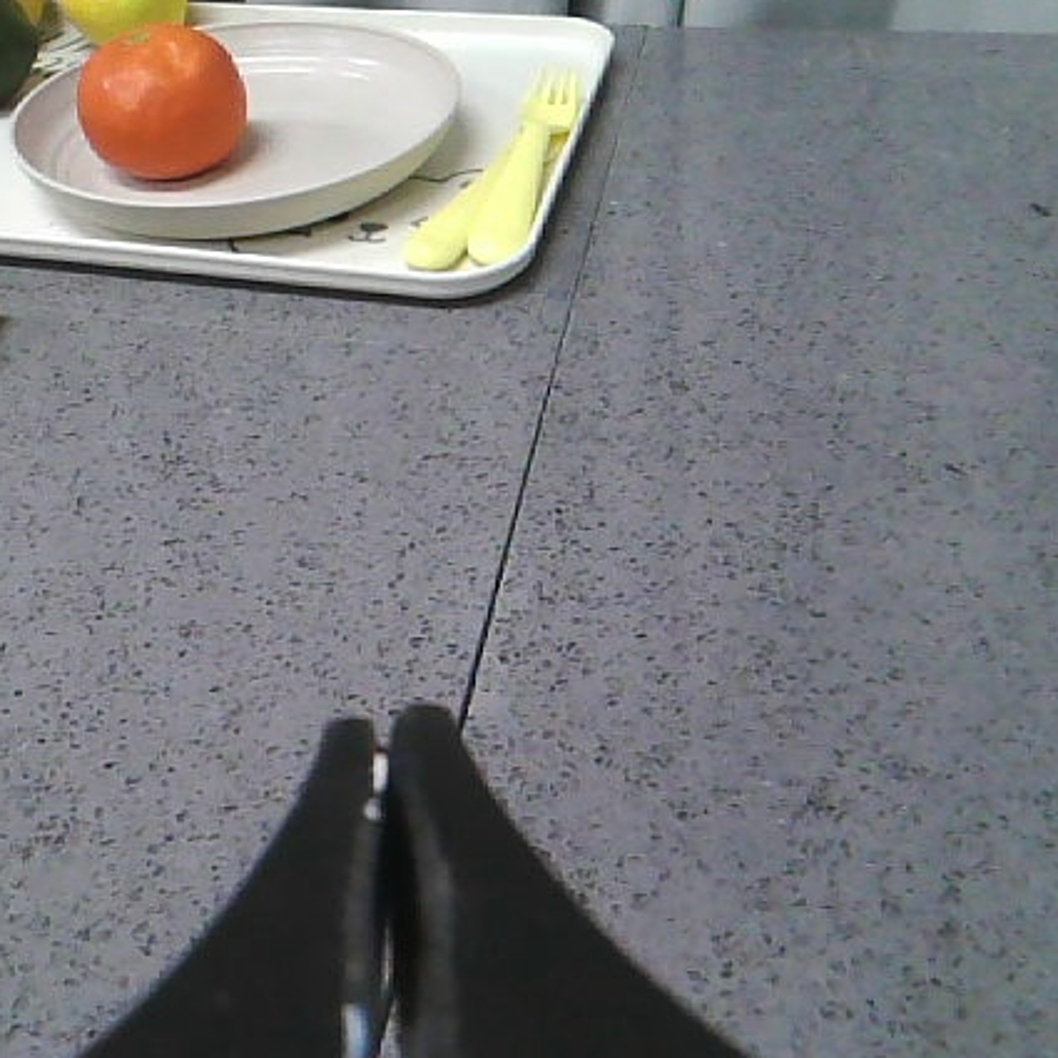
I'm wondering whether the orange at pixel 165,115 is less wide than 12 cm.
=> yes
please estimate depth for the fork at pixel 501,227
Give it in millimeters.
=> 476 mm
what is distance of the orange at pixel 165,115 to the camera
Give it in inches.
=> 19.9 in
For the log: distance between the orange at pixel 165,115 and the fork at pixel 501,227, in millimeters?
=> 147 mm
